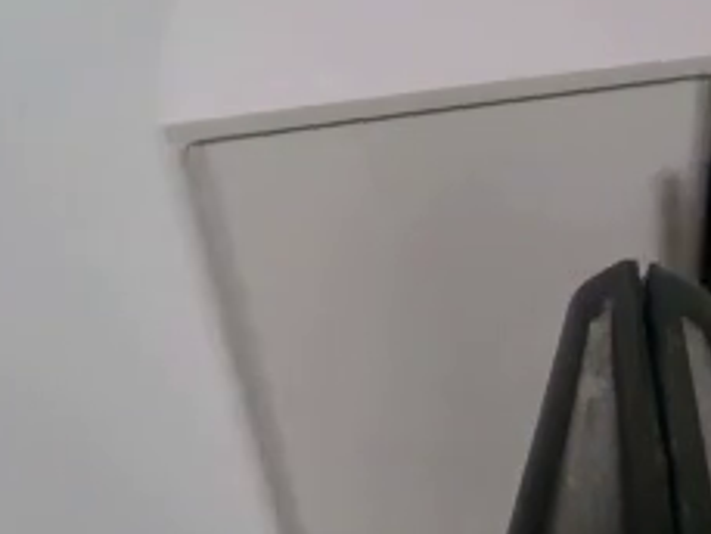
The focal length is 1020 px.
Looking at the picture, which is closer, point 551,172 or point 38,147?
point 551,172

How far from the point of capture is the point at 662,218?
48.4 centimetres

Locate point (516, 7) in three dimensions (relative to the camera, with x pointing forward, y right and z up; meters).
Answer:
(0.496, 0.079, 0.125)

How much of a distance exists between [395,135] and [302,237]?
61 mm

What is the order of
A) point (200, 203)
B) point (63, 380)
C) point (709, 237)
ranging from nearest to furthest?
point (200, 203)
point (709, 237)
point (63, 380)

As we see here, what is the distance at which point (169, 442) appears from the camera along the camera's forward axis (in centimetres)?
86.6

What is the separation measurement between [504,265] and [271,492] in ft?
0.552

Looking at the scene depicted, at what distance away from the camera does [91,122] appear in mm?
708

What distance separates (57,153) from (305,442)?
0.302 m

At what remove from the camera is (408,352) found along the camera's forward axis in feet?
1.652

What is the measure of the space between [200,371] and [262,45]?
1.285ft

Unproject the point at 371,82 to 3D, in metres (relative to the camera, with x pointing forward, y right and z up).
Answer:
(0.438, 0.008, 0.077)

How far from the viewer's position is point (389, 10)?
0.504 meters

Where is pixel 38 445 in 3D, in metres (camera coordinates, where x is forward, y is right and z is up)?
(0.850, -0.242, -0.142)

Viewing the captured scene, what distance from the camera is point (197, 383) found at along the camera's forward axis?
32.85 inches

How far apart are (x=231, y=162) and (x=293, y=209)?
3.3 centimetres

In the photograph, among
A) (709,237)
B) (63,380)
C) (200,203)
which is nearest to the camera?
(200,203)

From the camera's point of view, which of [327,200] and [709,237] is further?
[709,237]

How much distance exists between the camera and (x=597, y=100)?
444 millimetres

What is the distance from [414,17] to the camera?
493 millimetres

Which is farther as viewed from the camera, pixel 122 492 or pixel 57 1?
pixel 122 492

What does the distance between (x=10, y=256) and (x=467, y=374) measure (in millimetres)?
376

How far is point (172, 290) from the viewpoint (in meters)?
0.781
